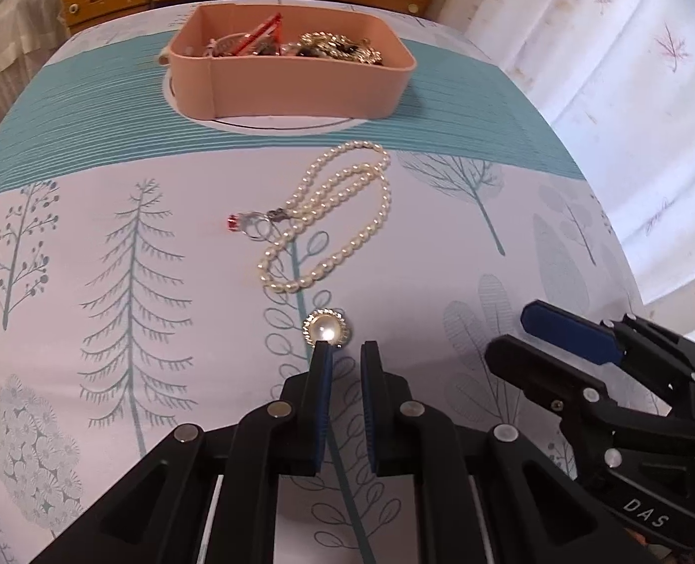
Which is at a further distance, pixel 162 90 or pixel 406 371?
pixel 162 90

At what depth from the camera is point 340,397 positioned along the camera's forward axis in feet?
0.42

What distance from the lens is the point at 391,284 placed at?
0.15 m

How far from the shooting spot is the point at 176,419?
107mm

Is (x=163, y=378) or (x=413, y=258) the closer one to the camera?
(x=163, y=378)

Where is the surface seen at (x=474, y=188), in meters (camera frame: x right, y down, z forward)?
(0.092, -0.067, 0.200)

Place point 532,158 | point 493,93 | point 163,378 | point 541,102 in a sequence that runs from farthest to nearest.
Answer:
1. point 541,102
2. point 493,93
3. point 532,158
4. point 163,378

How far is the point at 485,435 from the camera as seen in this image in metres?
0.07

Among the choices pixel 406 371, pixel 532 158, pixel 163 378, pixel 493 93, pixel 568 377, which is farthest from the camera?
pixel 493 93

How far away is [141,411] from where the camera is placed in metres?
0.10

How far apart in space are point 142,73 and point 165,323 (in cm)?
23.6

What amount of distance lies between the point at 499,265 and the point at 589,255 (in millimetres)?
124

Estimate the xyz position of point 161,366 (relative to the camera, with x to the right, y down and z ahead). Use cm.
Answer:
(-8.1, 3.8, 11.3)

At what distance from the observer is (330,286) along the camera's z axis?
0.15 metres

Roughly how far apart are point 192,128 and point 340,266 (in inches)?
5.38

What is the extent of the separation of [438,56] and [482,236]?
0.28m

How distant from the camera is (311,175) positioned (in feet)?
0.55

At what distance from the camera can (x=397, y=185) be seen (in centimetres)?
18.2

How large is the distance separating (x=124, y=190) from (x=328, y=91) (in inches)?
5.65

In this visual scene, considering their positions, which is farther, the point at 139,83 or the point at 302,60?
the point at 139,83

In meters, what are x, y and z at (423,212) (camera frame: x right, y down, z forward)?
(0.046, -0.042, 0.178)

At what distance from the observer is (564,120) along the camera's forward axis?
13.89 inches

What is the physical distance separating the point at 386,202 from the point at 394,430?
0.13 meters
